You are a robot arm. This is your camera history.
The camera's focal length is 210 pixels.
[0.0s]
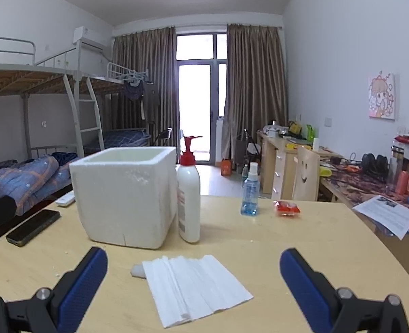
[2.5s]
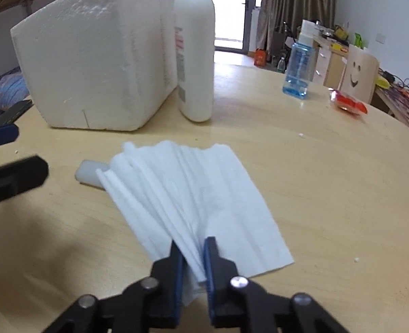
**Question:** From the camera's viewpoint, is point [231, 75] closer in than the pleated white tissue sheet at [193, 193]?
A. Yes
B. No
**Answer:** B.

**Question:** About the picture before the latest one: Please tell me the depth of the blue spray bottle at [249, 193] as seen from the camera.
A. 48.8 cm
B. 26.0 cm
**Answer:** A.

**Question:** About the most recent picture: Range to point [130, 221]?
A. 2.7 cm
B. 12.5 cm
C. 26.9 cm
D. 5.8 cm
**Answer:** B.

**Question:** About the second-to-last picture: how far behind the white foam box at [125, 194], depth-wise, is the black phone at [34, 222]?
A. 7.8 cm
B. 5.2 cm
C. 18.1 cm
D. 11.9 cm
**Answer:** B.

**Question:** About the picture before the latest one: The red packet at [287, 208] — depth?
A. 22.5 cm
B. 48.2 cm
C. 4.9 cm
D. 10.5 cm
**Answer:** B.

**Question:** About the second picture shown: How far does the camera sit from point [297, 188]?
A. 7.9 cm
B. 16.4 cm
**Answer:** B.

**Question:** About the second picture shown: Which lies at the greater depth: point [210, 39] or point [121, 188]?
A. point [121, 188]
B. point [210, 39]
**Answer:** B.

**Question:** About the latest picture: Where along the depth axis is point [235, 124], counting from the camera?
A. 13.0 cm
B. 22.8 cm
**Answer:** B.

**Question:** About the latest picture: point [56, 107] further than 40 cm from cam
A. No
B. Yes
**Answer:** A.

